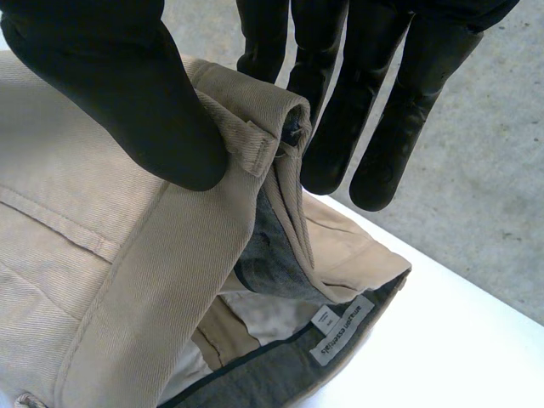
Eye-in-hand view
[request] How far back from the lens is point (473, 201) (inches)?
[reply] About 23.4 in
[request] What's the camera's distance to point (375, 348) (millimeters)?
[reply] About 337 mm
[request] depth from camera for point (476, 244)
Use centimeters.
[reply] About 60.3 cm
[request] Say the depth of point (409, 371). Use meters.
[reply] About 0.327 m
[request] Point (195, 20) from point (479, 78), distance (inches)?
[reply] About 24.8 in
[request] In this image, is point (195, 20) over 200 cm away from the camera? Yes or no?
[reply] No
